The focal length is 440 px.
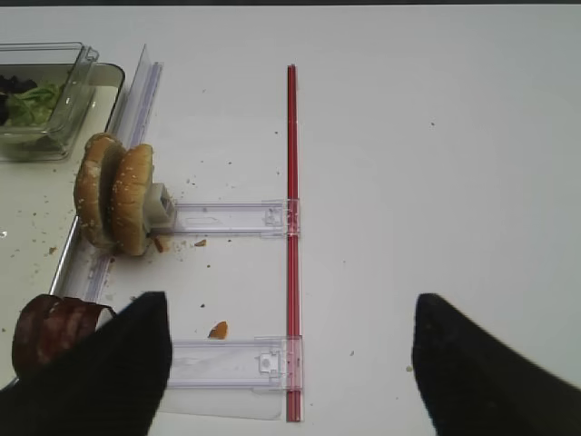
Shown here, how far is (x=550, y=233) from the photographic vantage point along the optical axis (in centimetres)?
40.1

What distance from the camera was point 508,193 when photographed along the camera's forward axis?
428mm

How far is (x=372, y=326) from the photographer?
1.145 ft

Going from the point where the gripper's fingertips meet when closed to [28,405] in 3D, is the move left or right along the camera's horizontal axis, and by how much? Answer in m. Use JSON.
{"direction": "left", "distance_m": 0.040}

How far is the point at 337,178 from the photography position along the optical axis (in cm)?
44.0

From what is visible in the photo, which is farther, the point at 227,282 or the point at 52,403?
the point at 227,282

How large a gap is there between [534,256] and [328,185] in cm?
19.1

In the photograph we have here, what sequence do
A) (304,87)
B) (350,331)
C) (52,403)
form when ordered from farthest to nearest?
(304,87) → (350,331) → (52,403)

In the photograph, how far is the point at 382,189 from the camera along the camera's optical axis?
0.432m

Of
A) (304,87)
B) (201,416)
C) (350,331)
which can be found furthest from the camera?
(304,87)

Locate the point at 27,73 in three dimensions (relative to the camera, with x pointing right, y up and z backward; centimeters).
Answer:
(-30.3, 15.0, -51.0)

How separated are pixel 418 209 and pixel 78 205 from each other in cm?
28.9

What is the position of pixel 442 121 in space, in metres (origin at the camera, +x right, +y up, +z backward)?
(0.164, 0.091, -0.489)

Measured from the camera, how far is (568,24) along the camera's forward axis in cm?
60.0

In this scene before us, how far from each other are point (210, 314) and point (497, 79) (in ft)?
1.404

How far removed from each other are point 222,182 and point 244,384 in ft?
0.636

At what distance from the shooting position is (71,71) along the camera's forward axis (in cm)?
46.1

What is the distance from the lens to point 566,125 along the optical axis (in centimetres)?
48.5

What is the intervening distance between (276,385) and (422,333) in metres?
0.237

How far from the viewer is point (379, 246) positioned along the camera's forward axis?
393 millimetres

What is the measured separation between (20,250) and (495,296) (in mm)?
405

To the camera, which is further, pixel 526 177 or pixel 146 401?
pixel 526 177

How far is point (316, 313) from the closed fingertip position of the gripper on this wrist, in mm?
243

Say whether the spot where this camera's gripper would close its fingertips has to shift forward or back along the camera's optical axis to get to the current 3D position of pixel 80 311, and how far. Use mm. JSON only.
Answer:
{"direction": "forward", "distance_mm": 174}

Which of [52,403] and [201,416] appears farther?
[201,416]

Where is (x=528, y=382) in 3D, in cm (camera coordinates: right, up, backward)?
(4.0, -3.0, -7.6)

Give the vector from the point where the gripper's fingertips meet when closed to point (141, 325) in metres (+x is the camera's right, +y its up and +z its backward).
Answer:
(-0.033, 0.006, 0.021)
